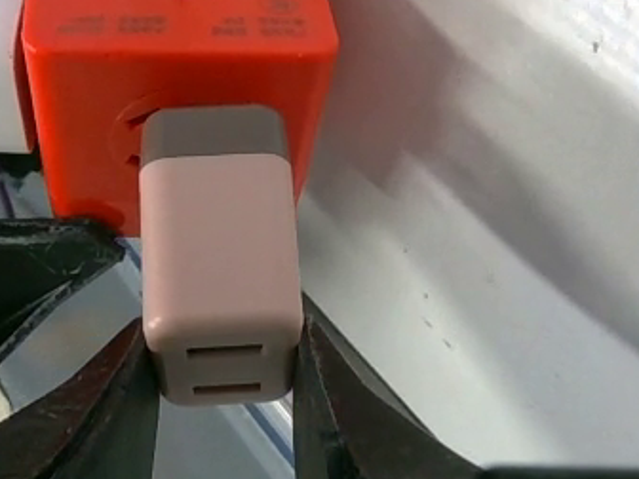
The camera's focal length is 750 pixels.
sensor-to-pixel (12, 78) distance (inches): 6
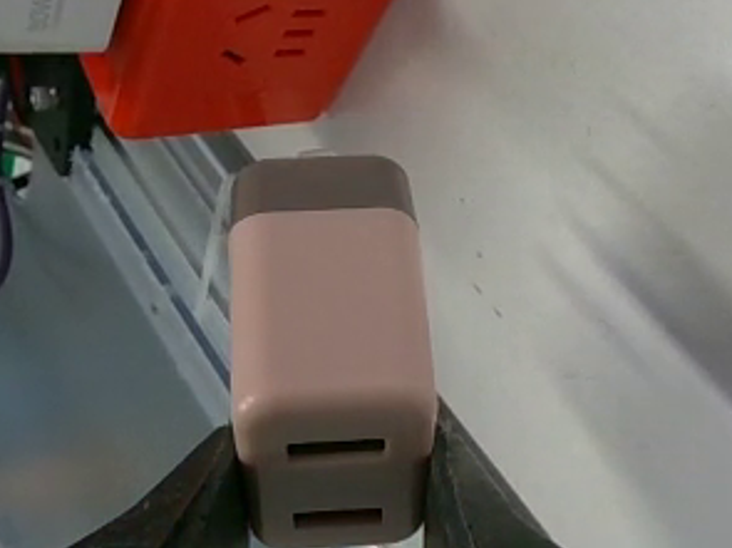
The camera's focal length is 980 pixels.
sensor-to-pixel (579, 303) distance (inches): 8
